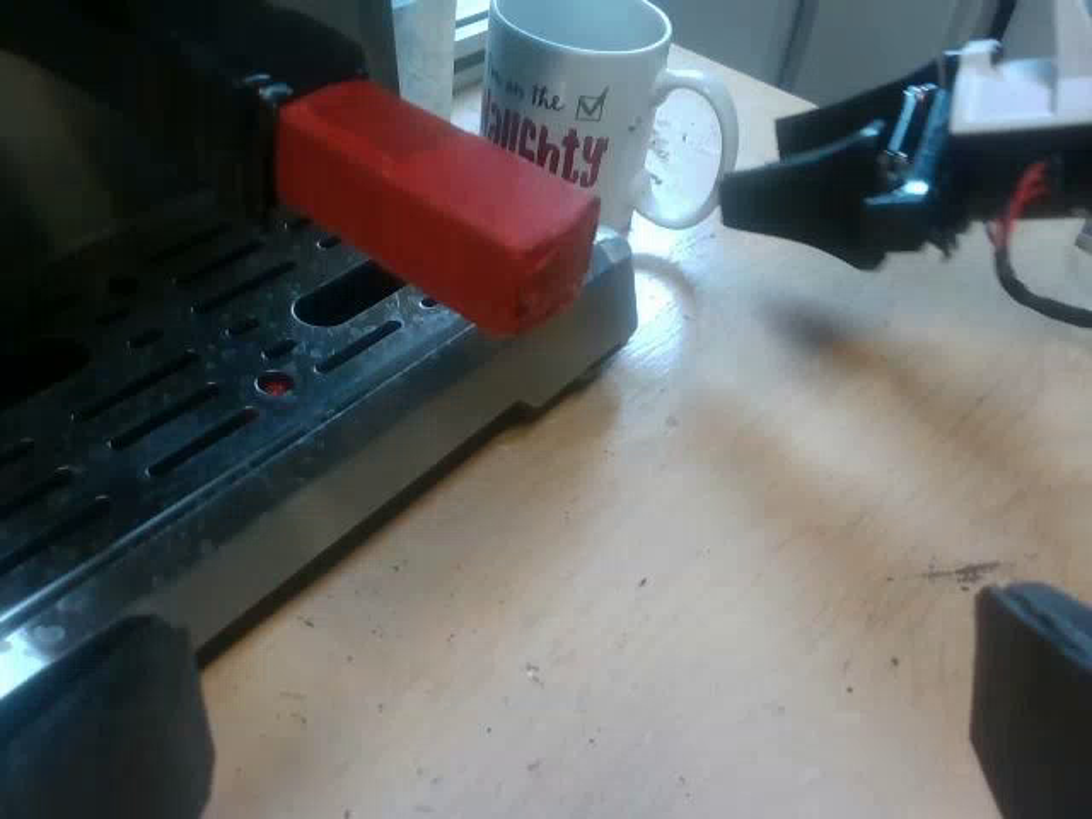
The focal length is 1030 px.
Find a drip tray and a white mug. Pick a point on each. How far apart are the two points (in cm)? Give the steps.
Drip tray: at (226, 393), depth ≈ 30.7 cm
White mug: at (577, 75), depth ≈ 42.7 cm
Gap across the image ≈ 17.2 cm
Depth gap = 42.7 − 30.7 = 12.0 cm
Distance = √(gap across the image² + depth gap²) = √(17.2² + 12.0²) = 21.0 cm
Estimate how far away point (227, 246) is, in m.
0.364
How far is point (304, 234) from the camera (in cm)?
37.4
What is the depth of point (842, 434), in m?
0.420
